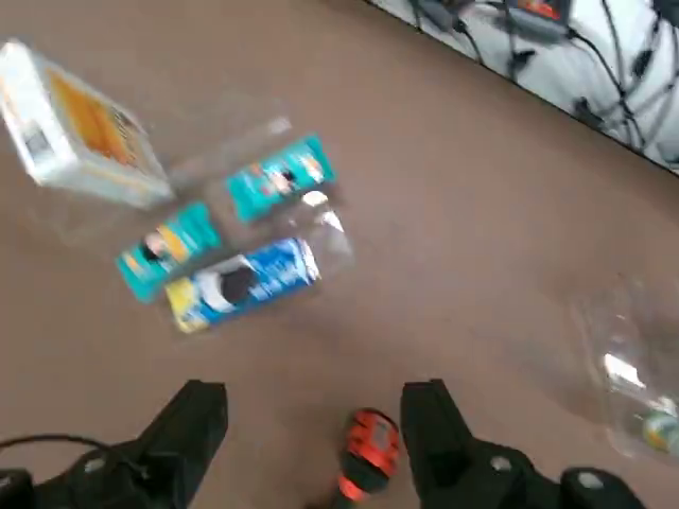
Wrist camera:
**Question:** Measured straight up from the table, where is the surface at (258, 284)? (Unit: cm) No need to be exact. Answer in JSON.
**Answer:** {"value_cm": 9}

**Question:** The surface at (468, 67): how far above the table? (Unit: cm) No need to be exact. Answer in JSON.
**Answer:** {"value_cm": 0}

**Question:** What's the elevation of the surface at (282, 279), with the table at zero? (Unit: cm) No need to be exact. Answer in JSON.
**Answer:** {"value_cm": 9}

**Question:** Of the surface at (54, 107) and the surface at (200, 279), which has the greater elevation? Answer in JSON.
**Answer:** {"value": "surface at (54, 107)"}

